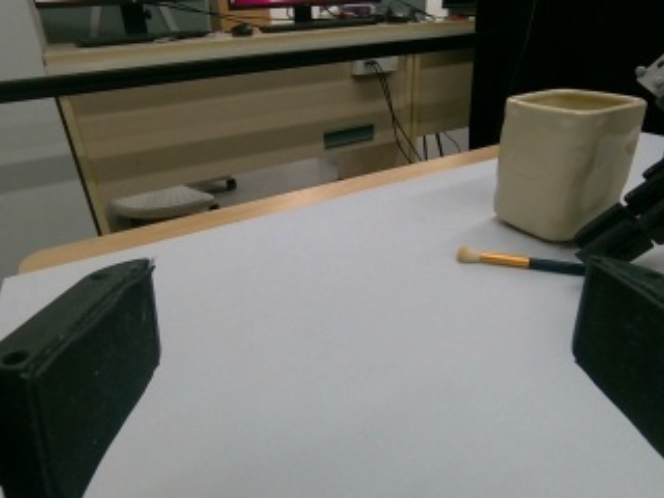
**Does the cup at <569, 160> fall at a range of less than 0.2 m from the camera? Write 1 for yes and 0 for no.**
0

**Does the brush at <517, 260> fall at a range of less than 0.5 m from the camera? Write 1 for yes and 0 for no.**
1

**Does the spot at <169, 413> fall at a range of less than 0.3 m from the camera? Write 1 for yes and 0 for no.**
1

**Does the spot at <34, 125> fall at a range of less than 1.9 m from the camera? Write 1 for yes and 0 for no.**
1

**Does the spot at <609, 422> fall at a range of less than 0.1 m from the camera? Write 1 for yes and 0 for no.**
0

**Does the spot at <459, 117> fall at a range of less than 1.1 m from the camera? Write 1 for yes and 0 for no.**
0

